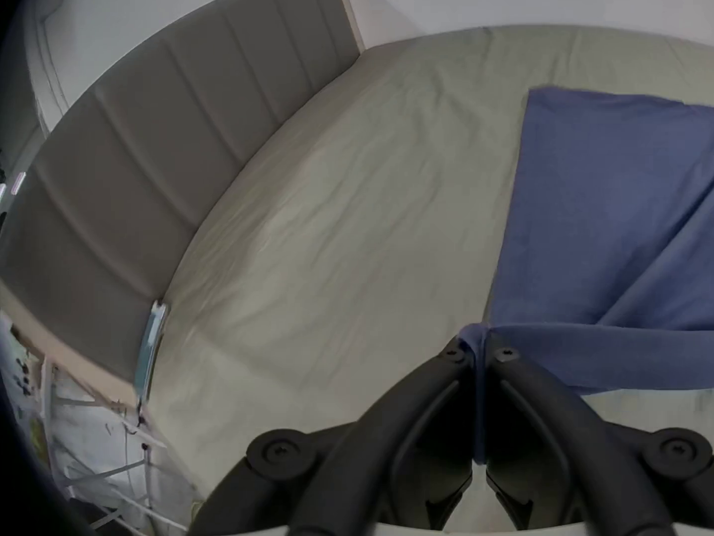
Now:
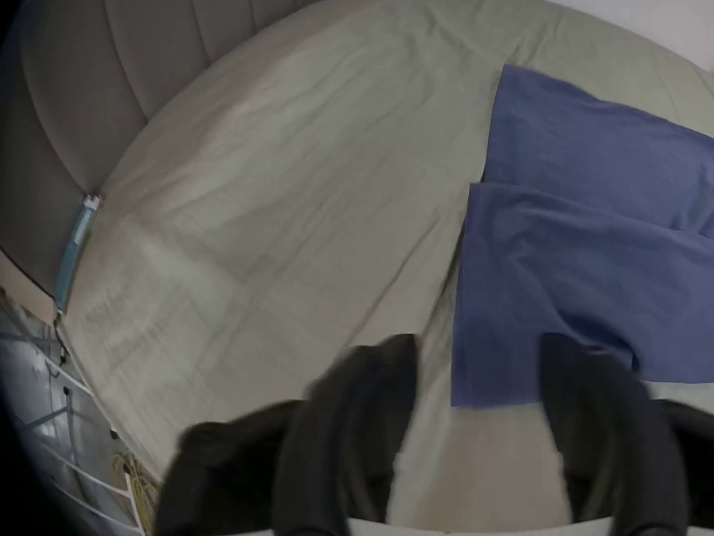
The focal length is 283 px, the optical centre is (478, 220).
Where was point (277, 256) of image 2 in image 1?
[322, 371]
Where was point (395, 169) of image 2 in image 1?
[412, 282]
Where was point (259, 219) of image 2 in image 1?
[304, 337]
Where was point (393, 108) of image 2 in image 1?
[407, 209]
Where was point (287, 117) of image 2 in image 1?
[315, 231]
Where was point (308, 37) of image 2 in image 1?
[326, 129]
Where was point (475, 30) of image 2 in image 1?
[483, 88]
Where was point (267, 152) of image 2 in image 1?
[302, 270]
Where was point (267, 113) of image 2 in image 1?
[298, 226]
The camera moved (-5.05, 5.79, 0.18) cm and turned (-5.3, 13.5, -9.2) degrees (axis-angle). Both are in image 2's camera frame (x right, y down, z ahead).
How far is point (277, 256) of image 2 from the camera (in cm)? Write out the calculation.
Match in image 1: (322, 371)
Lens distortion: too large to triangulate
Depth by eye ≈ 15.9 cm
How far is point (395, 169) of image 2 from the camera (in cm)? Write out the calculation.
Match in image 1: (412, 282)
Lens distortion: small
Corrected for the turn = (412, 282) rotated by (5.3, -13.5, 9.2) degrees = (330, 242)
Parallax in y = 242 − 169 = 73 px
Pixels from centre = 242 − 220 = 22 px
Depth = (focal length × move down − pixels from centre × move ahead) / parallax = (283 × 5.79 − 22 × 0.18) / 73 = (1638.57 − 3.96) / 73 = 1634.61 / 73 = 22.4 cm
